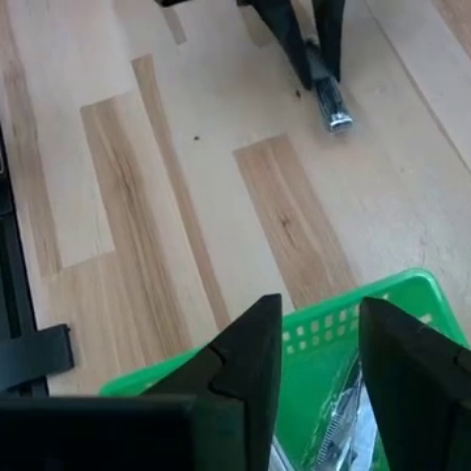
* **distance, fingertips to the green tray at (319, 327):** 9.5 centimeters
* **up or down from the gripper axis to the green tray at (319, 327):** down
